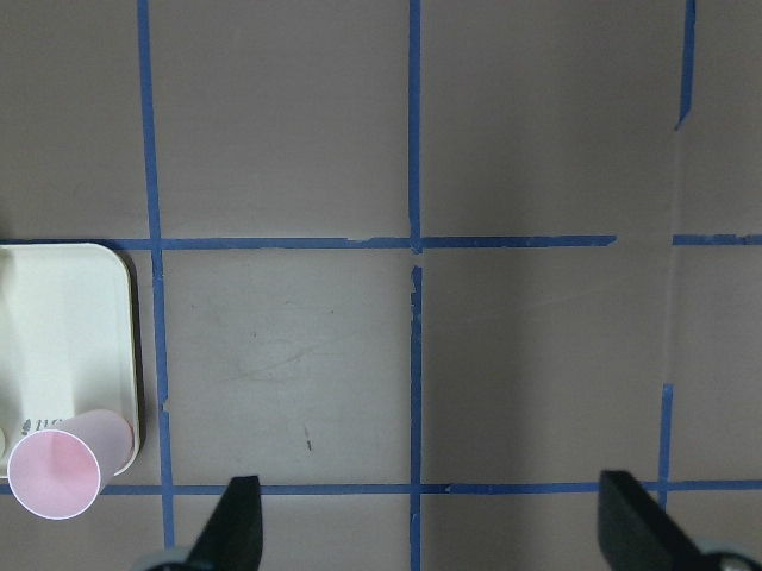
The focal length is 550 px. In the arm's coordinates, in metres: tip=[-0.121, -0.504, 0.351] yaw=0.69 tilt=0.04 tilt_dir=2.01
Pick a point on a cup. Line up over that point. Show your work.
Cup: at (62, 464)
Spot straight below the gripper: (396, 322)
Offset right in the picture ≈ -0.294 m
Offset up in the picture ≈ -0.111 m
Picture right, in the arm's axes = (cos(yaw), sin(yaw)) = (cos(0.69), sin(0.69)) = (0.771, 0.637)
Picture up, in the arm's axes = (-sin(yaw), cos(yaw)) = (-0.637, 0.771)
Move = offset right × picture right + offset up × picture up = -0.294 × (0.771, 0.637) + (-0.111) × (-0.637, 0.771) = (-0.156, -0.273) m
New position = tip + move = (-0.121, -0.504) + (-0.156, -0.273) = (-0.277, -0.777) m
Distance to move = √((-0.156)² + (-0.273)²) = 0.314 m
Lined up before the move (within 0.02 m)? 0.314 ≥ 0.02, so no
